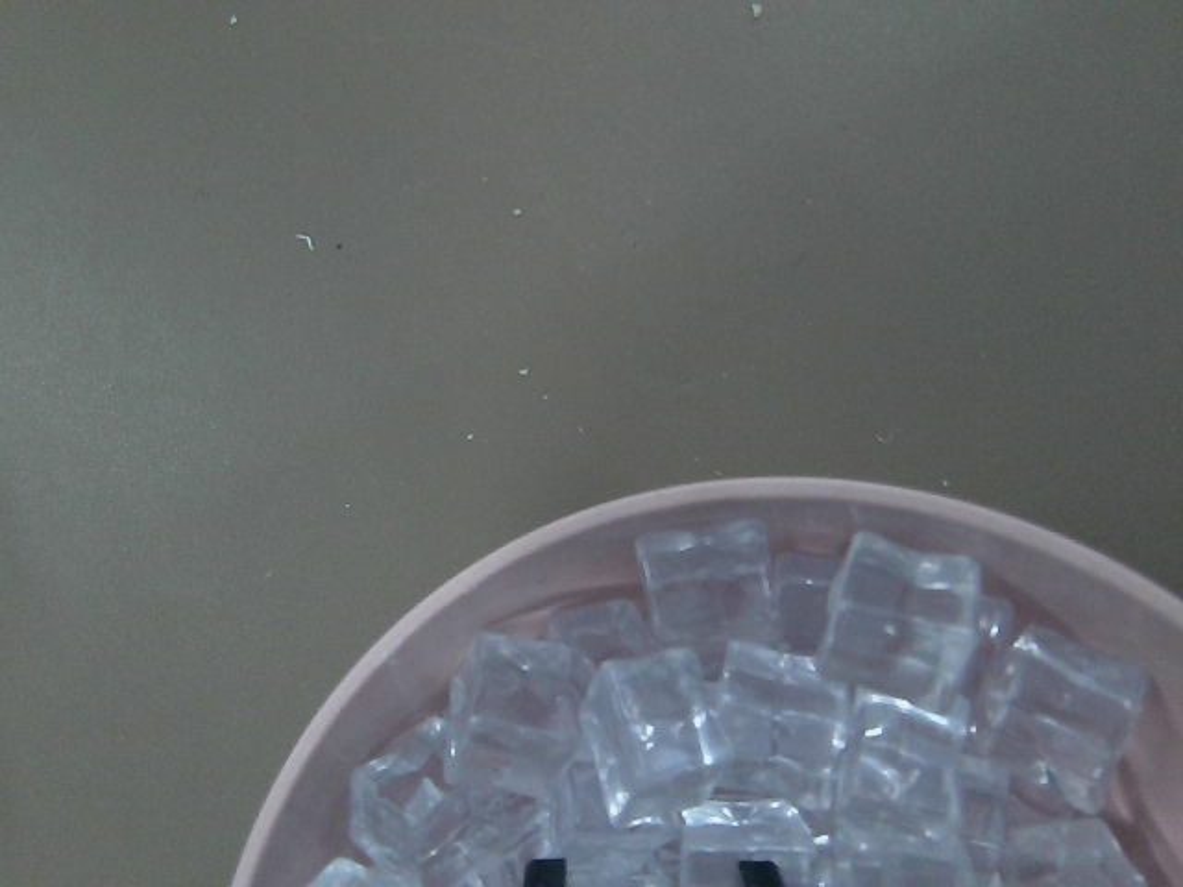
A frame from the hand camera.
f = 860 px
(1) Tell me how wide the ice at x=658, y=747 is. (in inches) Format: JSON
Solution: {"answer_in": 1.0}
